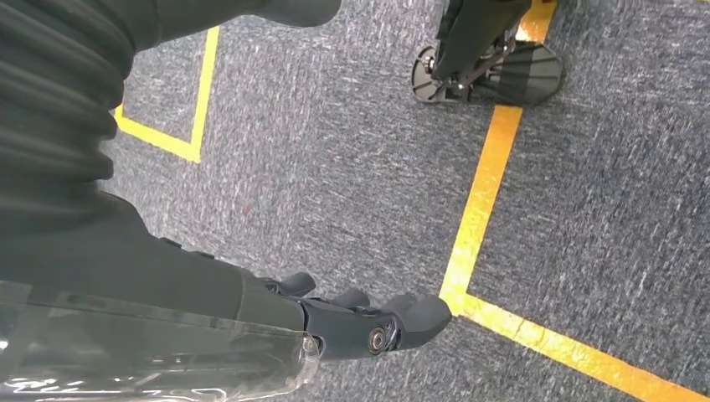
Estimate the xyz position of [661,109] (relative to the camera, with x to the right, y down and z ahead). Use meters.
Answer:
(0.413, -0.122, 0.500)

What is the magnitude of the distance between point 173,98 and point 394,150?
738 mm

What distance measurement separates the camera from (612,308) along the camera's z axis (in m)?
0.532

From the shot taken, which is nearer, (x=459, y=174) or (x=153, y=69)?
(x=459, y=174)

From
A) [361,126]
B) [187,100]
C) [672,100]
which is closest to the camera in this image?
[672,100]

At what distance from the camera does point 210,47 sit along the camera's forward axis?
99.6 centimetres

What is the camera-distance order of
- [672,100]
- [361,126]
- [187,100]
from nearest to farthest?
1. [672,100]
2. [361,126]
3. [187,100]

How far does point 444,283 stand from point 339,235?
0.770ft

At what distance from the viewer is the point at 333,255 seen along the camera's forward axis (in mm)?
787

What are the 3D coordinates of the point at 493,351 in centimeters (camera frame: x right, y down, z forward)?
(23.0, 25.2, 61.9)

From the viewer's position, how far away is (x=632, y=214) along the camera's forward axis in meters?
0.518

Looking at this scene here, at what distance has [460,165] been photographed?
0.646m

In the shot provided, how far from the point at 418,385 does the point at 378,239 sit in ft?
0.915

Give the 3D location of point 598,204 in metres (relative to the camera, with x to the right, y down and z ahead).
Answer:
(0.353, 0.007, 0.540)

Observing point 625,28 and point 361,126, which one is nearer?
point 625,28

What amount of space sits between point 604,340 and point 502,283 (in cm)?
15.5

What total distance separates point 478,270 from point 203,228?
0.732 m

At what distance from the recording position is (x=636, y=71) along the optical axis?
0.513 m

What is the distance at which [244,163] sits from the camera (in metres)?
0.929

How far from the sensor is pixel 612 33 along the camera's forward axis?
1.731ft

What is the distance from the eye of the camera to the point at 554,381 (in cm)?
57.2

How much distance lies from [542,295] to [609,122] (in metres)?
0.273
